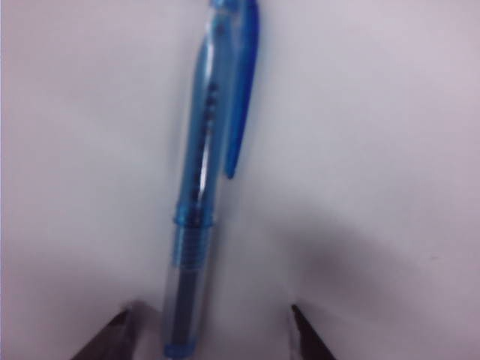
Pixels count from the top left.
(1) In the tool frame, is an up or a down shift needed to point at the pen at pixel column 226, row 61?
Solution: Up.
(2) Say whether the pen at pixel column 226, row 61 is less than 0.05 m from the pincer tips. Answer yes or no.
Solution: No.
